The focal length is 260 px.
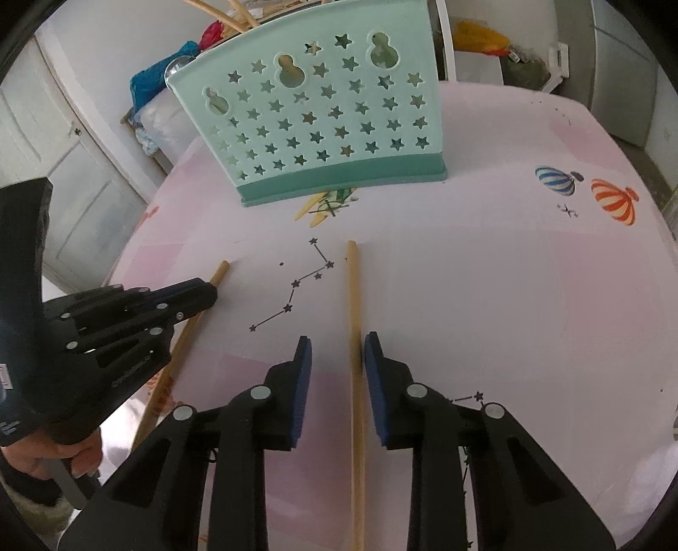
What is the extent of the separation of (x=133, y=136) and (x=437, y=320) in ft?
5.601

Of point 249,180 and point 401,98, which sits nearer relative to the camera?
point 401,98

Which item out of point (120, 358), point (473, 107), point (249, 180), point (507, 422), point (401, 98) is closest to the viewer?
point (507, 422)

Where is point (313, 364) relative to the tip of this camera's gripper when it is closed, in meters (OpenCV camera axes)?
(-0.013, 0.008, 0.004)

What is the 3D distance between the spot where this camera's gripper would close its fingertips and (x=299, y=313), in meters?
0.037

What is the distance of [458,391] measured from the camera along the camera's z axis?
105mm

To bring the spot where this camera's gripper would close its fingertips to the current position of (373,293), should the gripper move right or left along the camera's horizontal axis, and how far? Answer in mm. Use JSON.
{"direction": "right", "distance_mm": 21}

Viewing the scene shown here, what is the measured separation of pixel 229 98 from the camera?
0.456ft

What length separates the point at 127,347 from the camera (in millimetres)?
90

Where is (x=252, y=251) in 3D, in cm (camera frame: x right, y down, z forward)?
(-6.4, -2.2, 19.4)

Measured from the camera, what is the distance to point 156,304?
5.10 inches

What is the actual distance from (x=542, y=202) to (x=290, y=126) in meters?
0.197

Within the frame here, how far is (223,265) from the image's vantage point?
0.626ft

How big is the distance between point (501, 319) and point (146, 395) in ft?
0.798

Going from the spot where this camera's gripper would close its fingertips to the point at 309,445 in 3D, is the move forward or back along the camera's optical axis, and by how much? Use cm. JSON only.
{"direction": "back", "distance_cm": 2.0}

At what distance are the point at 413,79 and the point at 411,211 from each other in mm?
92

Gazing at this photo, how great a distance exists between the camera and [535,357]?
0.327ft

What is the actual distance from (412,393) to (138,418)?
0.199 metres

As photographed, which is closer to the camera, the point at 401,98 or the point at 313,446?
the point at 313,446

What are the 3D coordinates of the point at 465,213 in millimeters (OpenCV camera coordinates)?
(89, -46, 159)

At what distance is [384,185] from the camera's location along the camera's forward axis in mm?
194

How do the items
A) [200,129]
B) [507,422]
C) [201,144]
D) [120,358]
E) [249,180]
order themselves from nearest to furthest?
1. [507,422]
2. [120,358]
3. [200,129]
4. [249,180]
5. [201,144]

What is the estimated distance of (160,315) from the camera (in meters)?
0.119

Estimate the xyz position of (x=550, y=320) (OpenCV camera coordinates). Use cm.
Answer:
(11.8, 2.2, 10.6)

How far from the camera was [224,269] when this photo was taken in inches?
7.46

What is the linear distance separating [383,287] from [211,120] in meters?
0.174

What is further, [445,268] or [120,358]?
[445,268]
